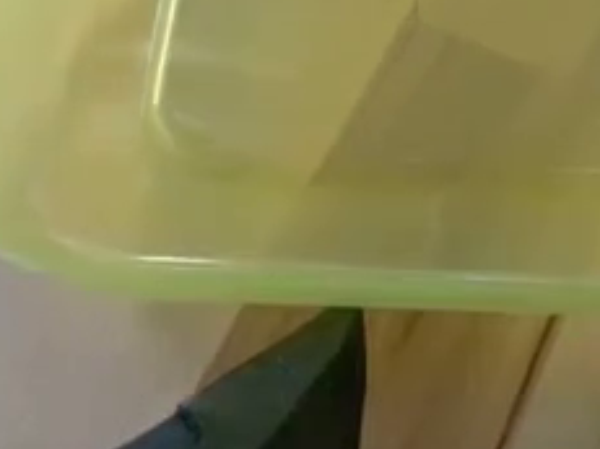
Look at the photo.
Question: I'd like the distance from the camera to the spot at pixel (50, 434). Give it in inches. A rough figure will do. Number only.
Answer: 5

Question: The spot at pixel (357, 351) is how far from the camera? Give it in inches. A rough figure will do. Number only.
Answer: 4

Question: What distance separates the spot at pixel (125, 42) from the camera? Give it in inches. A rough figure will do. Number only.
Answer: 6

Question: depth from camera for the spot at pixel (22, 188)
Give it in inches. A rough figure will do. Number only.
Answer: 5

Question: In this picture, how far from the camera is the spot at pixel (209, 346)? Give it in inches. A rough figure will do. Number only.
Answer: 5

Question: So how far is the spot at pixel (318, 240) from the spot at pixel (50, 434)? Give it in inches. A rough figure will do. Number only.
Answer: 2

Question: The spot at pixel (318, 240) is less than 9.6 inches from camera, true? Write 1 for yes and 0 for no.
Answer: 1

